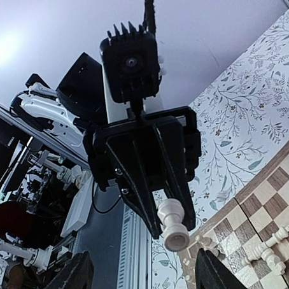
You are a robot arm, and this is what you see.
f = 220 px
Question: Robot self-check: advance 2 in in gripper direction; still short of the rook at (170,223)? Reply YES or NO.
Answer: NO.

Question: From the wrist camera, does the rook at (170,223) show up left or right of the gripper?
Answer: right

